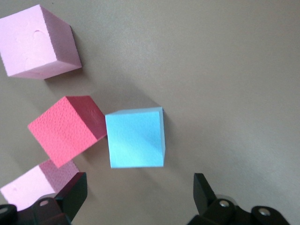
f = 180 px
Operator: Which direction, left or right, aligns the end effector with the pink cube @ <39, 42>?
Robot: Left
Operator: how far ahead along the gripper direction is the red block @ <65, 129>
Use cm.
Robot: 4.0 centimeters
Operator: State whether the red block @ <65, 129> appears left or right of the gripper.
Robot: Left
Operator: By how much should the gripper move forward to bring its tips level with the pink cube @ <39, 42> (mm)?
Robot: 41 millimeters
